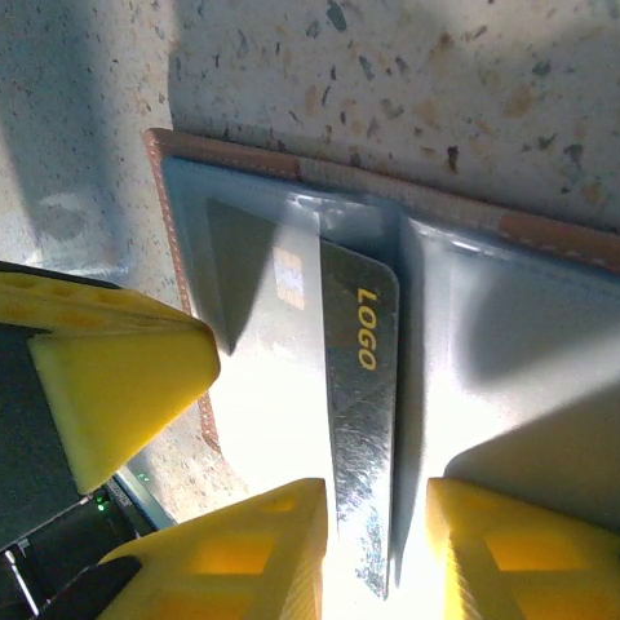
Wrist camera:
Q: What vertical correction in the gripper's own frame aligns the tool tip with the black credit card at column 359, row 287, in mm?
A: 39 up
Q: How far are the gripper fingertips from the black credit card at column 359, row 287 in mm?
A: 40
